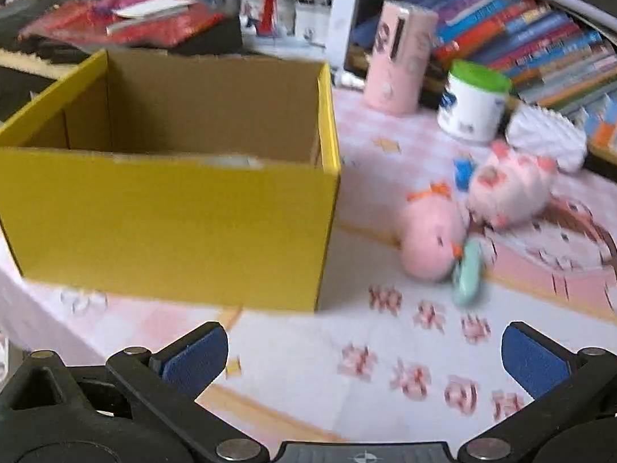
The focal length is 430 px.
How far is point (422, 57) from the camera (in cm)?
57.8
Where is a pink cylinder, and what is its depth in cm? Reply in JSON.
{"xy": [400, 56], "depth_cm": 56.5}
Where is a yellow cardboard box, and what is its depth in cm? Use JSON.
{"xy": [167, 221], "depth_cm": 23.2}
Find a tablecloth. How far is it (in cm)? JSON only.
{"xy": [320, 358], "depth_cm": 26.8}
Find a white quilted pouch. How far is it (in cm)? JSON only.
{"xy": [546, 136], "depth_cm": 56.5}
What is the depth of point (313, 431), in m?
0.225
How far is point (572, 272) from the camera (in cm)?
39.7
